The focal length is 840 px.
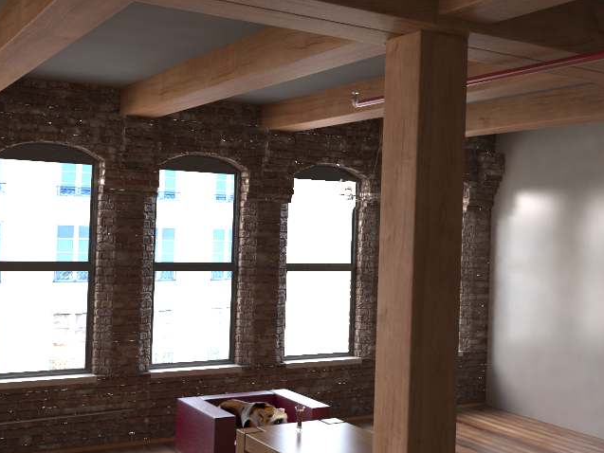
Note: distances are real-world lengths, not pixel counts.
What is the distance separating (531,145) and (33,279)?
5.65 metres

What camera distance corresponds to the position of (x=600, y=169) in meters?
8.80

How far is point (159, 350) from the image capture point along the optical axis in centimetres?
850

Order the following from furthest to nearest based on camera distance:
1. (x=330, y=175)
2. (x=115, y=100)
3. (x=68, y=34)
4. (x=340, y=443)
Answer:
1. (x=330, y=175)
2. (x=115, y=100)
3. (x=340, y=443)
4. (x=68, y=34)

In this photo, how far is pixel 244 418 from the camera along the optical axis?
717 centimetres

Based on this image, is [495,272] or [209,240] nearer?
[209,240]

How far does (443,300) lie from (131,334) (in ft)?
15.9

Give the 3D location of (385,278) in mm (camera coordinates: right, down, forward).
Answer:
(407, 252, 4081)

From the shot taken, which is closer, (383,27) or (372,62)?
(383,27)

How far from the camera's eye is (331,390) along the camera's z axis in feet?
30.4

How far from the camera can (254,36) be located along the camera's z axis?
18.0ft

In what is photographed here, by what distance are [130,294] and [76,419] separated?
123cm

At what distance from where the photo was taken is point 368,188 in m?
6.66

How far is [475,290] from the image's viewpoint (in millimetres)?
10219

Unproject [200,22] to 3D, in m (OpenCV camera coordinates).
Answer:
(-0.63, -1.27, 5.27)

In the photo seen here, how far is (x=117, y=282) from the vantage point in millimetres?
8111

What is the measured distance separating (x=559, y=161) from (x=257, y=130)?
3438 millimetres

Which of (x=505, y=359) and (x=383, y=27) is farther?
(x=505, y=359)

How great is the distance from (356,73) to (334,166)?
8.82 feet

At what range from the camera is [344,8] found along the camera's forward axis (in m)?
3.58

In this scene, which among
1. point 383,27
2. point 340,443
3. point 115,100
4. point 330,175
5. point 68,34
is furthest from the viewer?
point 330,175

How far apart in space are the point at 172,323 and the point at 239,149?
74.1 inches

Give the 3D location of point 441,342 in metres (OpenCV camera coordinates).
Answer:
(0.66, 0.55, 3.97)
